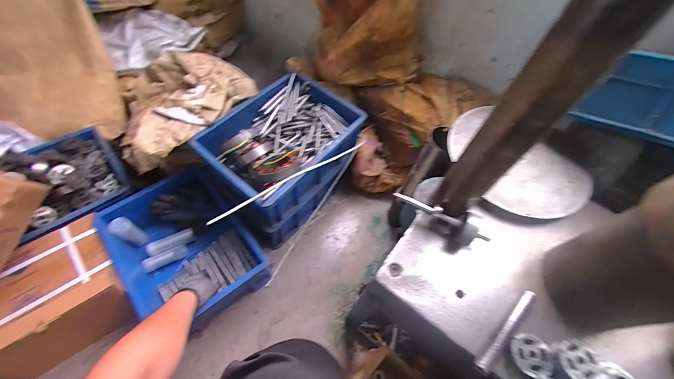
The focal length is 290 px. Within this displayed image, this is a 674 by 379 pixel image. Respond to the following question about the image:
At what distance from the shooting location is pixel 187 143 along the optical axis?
78.0 cm

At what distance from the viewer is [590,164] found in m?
0.647

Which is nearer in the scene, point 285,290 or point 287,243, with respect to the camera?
point 285,290

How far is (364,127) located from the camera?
0.957 meters

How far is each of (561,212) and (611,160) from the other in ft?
0.783

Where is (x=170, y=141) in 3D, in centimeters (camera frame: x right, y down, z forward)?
(-43.3, -12.6, 76.1)

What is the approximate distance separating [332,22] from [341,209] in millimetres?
647

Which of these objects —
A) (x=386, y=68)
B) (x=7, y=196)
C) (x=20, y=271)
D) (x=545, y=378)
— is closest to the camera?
(x=545, y=378)

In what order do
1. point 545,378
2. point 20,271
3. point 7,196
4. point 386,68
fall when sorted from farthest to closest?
point 386,68 > point 20,271 > point 7,196 > point 545,378

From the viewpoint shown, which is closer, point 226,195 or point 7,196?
point 7,196

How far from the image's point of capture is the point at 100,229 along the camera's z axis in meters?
0.782

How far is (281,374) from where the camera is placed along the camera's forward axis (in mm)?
321

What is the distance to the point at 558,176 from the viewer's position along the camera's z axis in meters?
0.549

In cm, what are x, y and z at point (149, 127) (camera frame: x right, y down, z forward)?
(-47.5, -15.8, 73.9)

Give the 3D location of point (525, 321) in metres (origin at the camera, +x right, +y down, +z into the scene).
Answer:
(0.271, 0.190, 0.421)

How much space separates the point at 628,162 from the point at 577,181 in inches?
6.19

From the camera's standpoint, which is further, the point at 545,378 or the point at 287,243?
the point at 287,243

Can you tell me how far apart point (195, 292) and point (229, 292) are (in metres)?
0.087

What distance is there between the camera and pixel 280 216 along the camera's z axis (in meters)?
0.793

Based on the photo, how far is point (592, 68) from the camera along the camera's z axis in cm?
25.4

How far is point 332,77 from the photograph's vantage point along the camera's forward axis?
958 mm

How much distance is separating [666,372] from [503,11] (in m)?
0.847

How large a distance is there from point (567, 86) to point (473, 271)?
30.4cm
